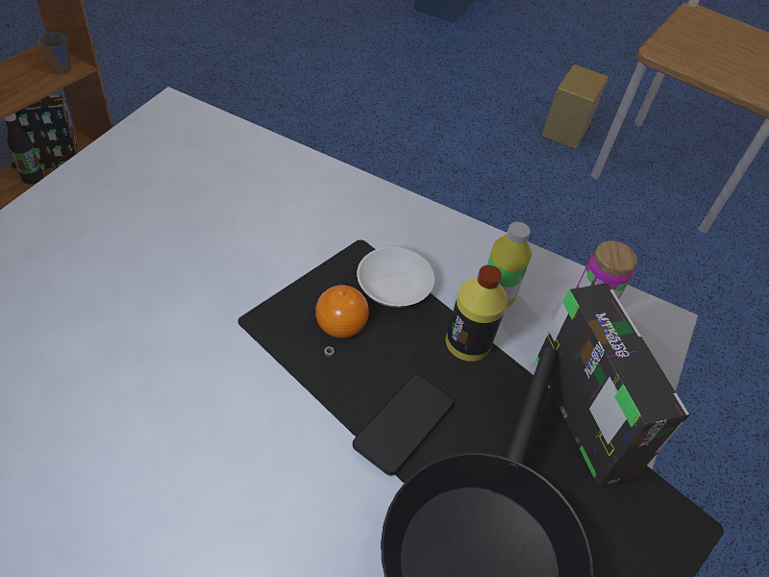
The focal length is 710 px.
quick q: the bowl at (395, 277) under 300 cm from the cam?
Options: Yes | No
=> Yes
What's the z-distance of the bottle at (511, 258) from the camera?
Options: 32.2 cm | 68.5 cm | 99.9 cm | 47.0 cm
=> 99.9 cm
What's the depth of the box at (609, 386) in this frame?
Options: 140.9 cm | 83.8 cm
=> 83.8 cm
